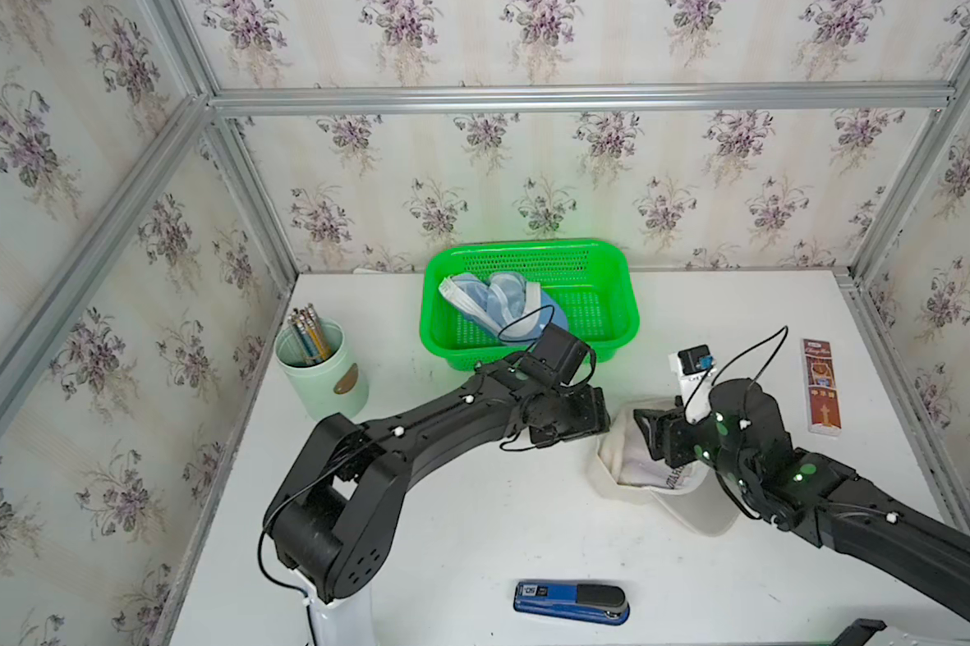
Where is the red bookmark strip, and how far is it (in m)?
(822, 400), 1.022 m
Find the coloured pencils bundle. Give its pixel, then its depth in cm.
(311, 338), 92.2 cm
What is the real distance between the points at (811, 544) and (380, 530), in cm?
41.3
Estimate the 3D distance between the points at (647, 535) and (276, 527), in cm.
55.0
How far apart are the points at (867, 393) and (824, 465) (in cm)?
51.0
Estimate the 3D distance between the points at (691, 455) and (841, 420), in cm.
41.1
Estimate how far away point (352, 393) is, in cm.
95.8
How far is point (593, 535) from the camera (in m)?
0.883
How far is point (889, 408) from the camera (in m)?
1.029
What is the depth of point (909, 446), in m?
0.981
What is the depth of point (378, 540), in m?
0.483
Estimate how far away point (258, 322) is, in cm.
111.7
